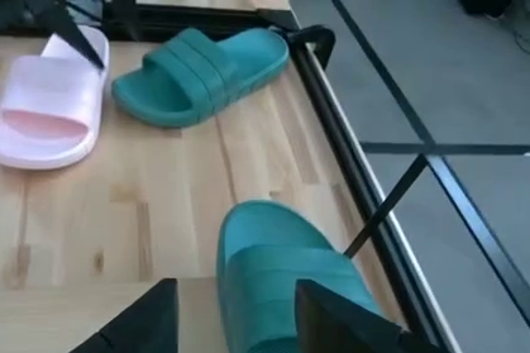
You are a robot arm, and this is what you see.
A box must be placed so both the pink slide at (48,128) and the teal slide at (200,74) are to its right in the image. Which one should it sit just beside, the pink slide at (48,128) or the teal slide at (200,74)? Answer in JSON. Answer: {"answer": "the pink slide"}
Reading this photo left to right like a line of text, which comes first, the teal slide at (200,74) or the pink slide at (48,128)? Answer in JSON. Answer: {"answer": "the pink slide"}
